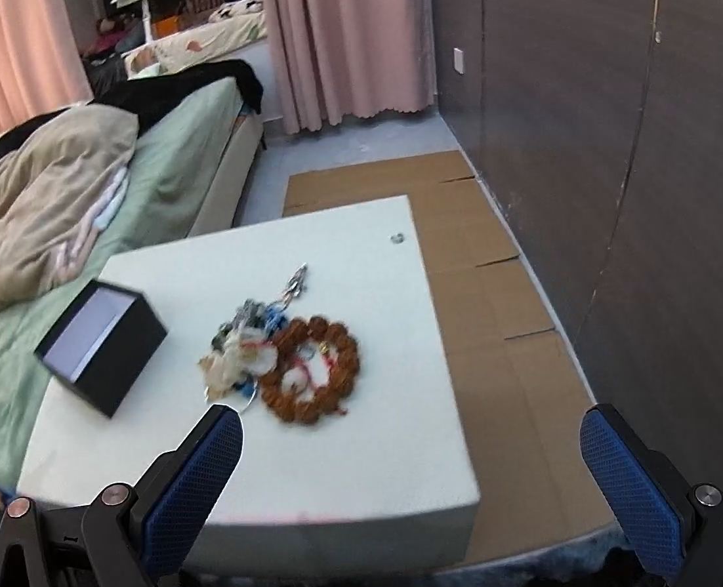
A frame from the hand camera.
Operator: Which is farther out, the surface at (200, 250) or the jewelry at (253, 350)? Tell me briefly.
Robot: The surface at (200, 250) is further.
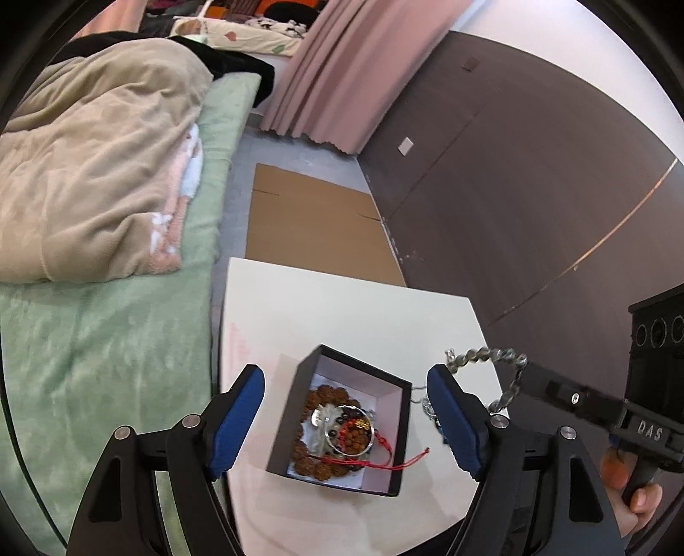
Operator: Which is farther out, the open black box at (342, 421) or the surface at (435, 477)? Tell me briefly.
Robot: The surface at (435, 477) is further.
